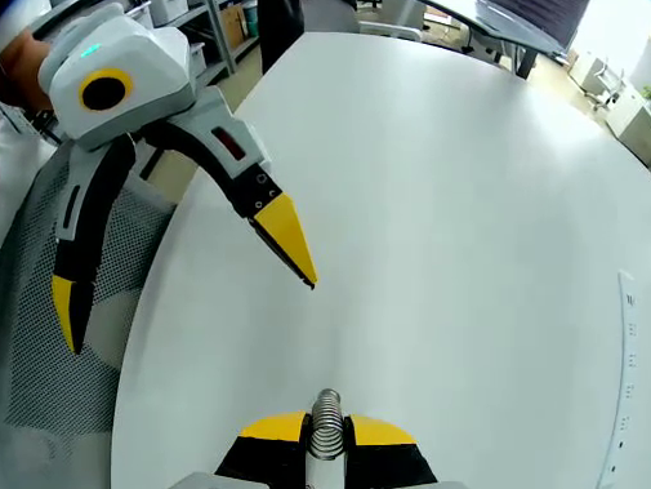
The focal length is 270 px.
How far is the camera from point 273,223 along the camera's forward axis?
0.131 m

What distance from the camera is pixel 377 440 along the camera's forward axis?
0.240 ft

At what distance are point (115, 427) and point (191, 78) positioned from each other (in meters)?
0.306

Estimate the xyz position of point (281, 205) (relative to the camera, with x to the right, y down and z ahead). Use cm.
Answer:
(-2.1, -1.9, 13.2)

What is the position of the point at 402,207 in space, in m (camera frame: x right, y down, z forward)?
(0.073, -0.037, 0.253)

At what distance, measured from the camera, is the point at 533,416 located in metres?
0.158

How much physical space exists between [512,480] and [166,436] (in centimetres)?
32.2

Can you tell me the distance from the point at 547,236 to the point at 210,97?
33.7cm

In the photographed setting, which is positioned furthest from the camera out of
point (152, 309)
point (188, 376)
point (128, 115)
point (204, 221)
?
point (204, 221)

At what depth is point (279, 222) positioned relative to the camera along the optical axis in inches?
5.17

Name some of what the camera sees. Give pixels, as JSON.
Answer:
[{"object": "mesh chair", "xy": [32, 361]}]

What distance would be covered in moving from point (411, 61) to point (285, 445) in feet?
1.765

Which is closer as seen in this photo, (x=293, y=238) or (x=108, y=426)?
(x=293, y=238)

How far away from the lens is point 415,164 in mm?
277

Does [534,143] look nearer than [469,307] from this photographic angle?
No

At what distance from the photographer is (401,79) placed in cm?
36.0

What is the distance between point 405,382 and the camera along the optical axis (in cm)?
18.5

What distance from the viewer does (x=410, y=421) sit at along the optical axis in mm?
171
